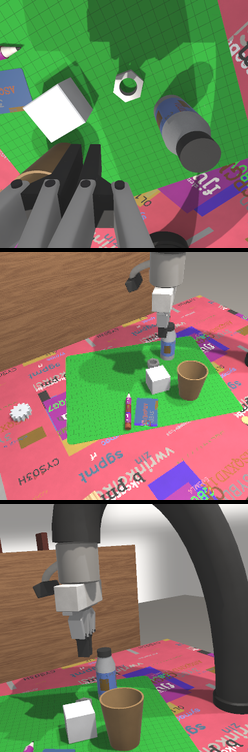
Which sits in front relative to the camera, the bottle at pixel [186, 134] or the cube at pixel [59, 110]? Answer: the bottle
In this image, is the spot at [214, 178] over 120 mm away from the camera? Write 1 for yes and 0 for no. Answer: 1
Depth reading at the nut at pixel [133, 93]? Answer: 222 mm
From where this photo was taken, how far away is the spot at [75, 5]? Answer: 202 mm
What's the camera's distance to the spot at [87, 79]? Answer: 232 mm
Is the spot at [245, 180] less than 170 mm away from where the picture was taken? Write 1 for yes and 0 for no. Answer: 0
